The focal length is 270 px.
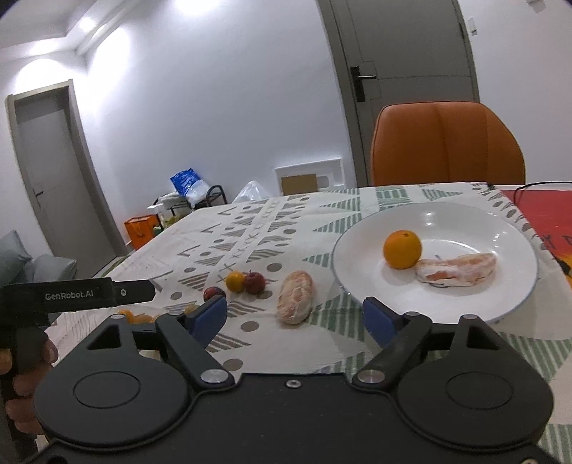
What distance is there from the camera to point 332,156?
1.69 m

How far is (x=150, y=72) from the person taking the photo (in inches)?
66.19

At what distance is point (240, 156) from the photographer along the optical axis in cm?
186.6

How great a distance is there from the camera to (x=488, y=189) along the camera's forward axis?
381 millimetres

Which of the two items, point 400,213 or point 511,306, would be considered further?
point 400,213

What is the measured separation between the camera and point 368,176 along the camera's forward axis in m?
1.69

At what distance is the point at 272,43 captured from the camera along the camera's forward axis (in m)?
1.41

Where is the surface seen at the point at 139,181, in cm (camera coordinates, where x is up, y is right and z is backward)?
(53.0, -149.8, -224.0)

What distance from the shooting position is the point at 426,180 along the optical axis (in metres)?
0.67

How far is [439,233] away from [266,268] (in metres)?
0.22

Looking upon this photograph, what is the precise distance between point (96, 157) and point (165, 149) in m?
0.96

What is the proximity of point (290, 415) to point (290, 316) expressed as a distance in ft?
0.64

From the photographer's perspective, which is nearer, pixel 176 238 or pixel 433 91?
pixel 176 238

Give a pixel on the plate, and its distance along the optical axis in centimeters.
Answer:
[515,296], 15.2 centimeters

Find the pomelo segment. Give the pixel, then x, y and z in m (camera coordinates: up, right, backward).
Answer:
(295,302), at (-0.061, 0.002, -0.242)

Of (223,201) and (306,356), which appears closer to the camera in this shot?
(306,356)

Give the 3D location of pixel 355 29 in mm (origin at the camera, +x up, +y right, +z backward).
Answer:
(1262, 380, -1240)

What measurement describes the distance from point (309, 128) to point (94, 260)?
2.45 metres

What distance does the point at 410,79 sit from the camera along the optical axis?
1.30 meters
